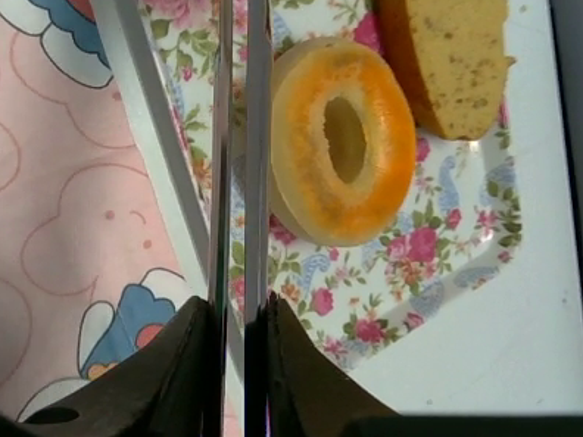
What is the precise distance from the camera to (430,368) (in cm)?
37.6

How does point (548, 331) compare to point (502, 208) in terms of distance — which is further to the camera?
point (548, 331)

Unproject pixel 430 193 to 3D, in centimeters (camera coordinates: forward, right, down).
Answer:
(35.3, 8.3, -1.5)

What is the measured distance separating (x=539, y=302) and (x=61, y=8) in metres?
0.379

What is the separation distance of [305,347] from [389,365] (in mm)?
262

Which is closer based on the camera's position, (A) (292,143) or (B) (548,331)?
(A) (292,143)

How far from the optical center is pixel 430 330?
0.372 meters

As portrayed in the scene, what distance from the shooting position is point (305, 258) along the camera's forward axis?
305 mm

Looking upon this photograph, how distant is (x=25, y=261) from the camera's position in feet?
0.741

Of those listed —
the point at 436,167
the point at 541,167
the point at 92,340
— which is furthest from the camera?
the point at 541,167

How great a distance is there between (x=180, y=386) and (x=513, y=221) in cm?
34.0

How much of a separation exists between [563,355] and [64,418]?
47.4cm

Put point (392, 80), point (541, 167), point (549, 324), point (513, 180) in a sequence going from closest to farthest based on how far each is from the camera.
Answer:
point (392, 80)
point (513, 180)
point (541, 167)
point (549, 324)

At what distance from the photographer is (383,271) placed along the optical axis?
338 mm

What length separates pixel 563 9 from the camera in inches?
17.25

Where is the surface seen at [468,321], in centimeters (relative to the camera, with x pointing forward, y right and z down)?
(39.3, 12.0, 7.0)

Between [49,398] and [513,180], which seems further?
[513,180]

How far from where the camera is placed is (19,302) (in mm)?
226

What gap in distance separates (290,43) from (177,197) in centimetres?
9.5

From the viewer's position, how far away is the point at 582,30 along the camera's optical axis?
434mm

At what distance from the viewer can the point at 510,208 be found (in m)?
0.384

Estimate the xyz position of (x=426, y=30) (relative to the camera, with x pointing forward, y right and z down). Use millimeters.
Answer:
(303, 69, -96)

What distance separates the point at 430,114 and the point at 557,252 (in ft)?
0.649
